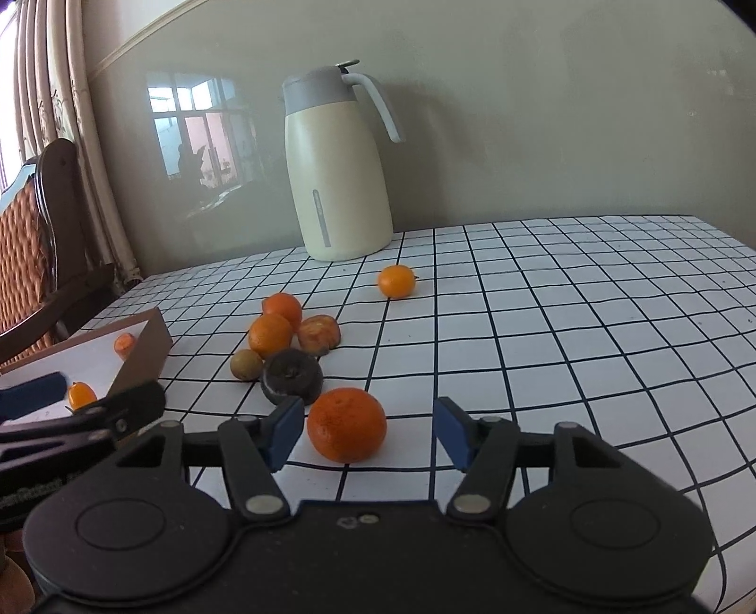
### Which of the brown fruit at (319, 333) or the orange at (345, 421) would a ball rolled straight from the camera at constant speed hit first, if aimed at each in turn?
the orange

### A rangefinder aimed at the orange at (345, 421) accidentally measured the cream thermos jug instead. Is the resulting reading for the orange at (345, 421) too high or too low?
too high

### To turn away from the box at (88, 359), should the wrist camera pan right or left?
right

